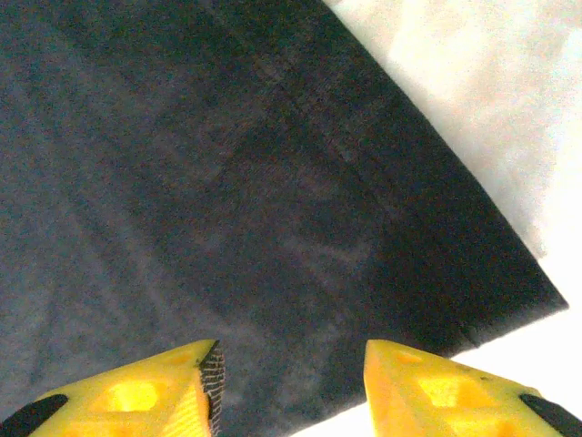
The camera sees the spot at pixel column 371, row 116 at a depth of 0.092 metres.
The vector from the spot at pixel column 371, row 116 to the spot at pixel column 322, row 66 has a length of 0.018 metres.
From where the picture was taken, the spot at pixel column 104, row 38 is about 0.110 metres away.
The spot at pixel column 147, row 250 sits 0.141 metres from the camera.
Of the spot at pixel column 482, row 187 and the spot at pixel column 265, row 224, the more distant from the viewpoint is the spot at pixel column 265, row 224.
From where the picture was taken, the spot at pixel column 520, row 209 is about 0.089 metres away.
